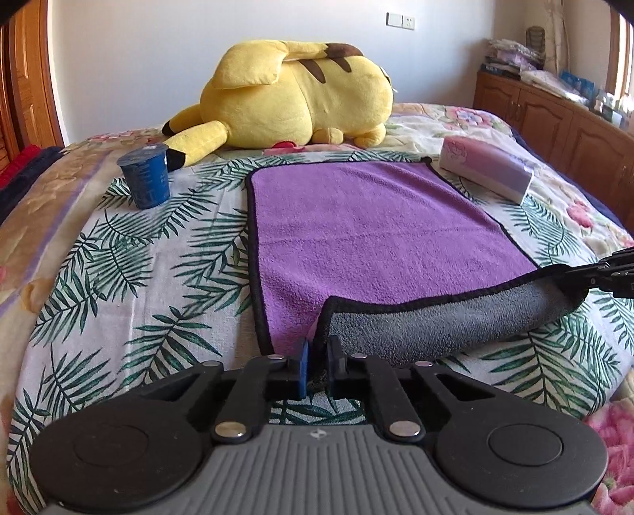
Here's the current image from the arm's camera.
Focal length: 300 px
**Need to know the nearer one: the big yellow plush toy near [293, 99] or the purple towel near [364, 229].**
purple towel

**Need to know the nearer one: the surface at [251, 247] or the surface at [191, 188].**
surface at [251, 247]

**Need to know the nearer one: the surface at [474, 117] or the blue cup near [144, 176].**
blue cup near [144, 176]

